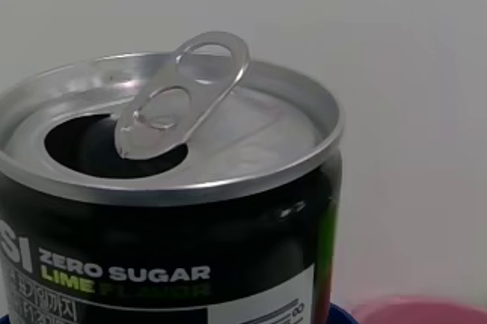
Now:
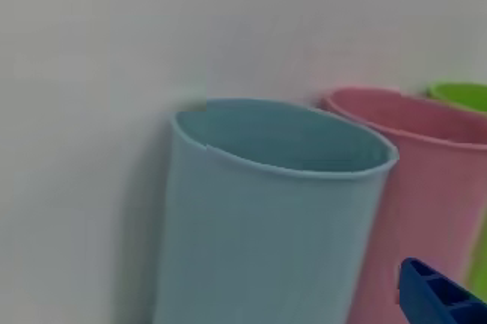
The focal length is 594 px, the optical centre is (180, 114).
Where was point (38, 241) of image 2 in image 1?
out of view
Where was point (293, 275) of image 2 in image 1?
out of view
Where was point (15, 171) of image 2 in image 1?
out of view
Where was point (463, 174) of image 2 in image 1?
out of view
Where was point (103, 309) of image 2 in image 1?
out of view
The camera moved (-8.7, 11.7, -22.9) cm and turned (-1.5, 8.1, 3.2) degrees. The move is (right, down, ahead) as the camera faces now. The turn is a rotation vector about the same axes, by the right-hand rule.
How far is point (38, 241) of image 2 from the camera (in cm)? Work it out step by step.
In image 1: out of view, so can't triangulate
Estimated depth ~ 44.5 cm
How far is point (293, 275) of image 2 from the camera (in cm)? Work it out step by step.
In image 1: out of view, so can't triangulate
Estimated depth ~ 39.3 cm
